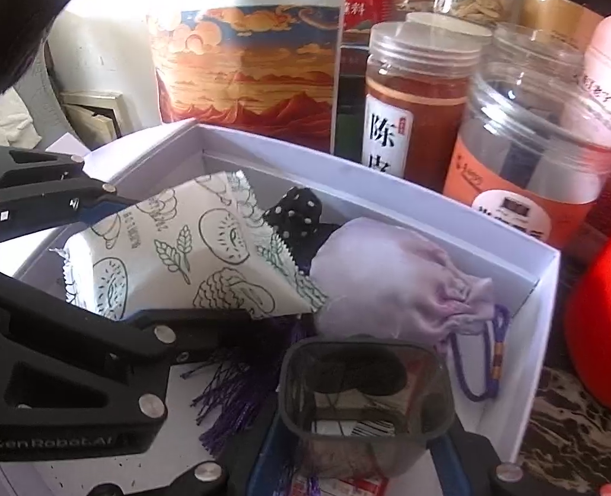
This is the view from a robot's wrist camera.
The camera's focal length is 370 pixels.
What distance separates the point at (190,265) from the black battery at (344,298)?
I can't find the black battery in this picture.
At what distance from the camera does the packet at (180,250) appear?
The packet at (180,250) sits about 12.3 cm away.
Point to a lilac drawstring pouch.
(394,281)
